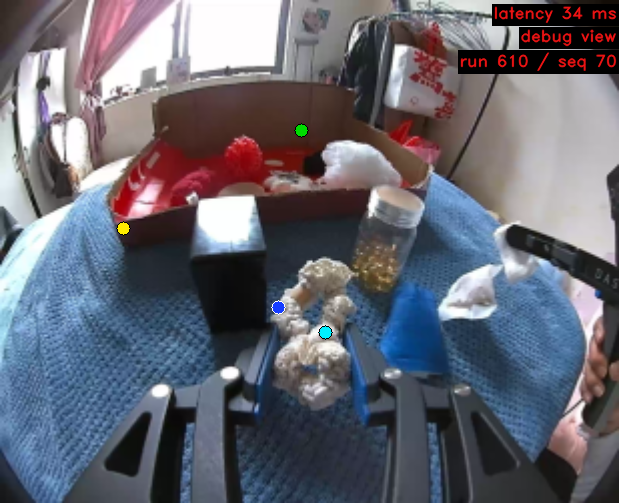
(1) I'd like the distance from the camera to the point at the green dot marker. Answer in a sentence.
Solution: The camera is 405 millimeters from the point at the green dot marker.
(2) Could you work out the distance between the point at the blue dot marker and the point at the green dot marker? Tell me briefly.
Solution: Close to 399 millimeters.
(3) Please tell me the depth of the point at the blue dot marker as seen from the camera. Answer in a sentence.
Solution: The depth is 131 millimeters.
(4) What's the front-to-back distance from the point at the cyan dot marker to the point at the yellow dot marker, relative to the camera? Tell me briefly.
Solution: About 62 millimeters further away.
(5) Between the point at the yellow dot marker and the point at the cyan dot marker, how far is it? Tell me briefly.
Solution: roughly 204 millimeters
